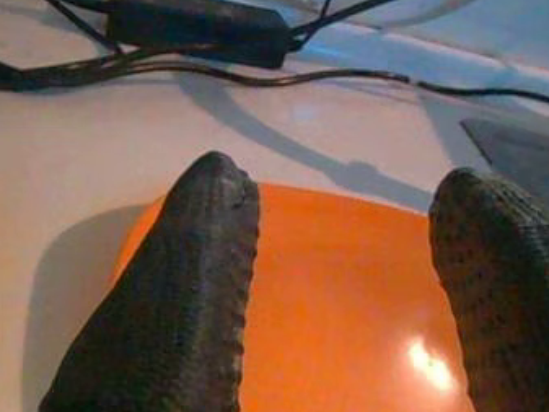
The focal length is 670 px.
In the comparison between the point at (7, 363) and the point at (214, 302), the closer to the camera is the point at (214, 302).
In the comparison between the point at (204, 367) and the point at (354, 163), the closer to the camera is the point at (204, 367).
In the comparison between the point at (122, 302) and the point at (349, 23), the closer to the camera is the point at (122, 302).
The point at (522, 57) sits 57.3 centimetres from the camera.
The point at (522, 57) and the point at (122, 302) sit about 57.4 centimetres from each other.
